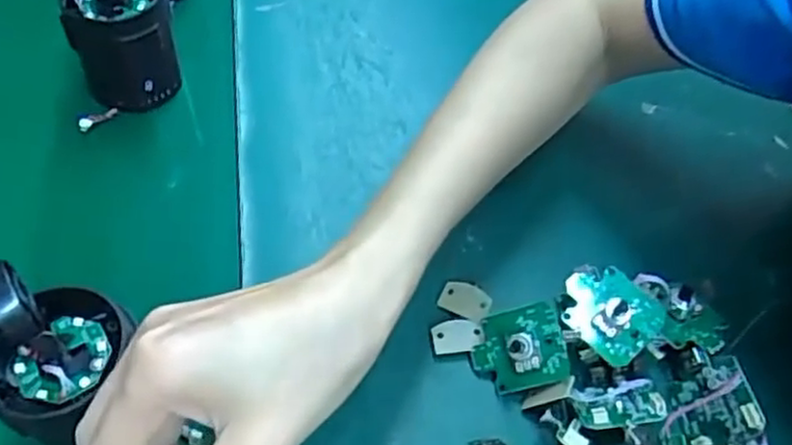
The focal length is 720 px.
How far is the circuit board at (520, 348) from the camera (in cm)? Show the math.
Endpoints: (471, 365), (565, 340)
Physical span ≈ 4.5 cm
Span in the image = √((565 − 471)² + (365 − 340)²) = 97 px
Depth = focal length × physical span / span in the image = 720 × 4.5 / 97 = 33.4 cm
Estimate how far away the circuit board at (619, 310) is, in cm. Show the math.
Endpoints: (570, 275), (647, 346)
Physical span ≈ 4.8 cm
Span in the image = √((647 − 570)² + (346 − 275)²) = 105 px
Depth = focal length × physical span / span in the image = 720 × 4.8 / 105 = 32.9 cm
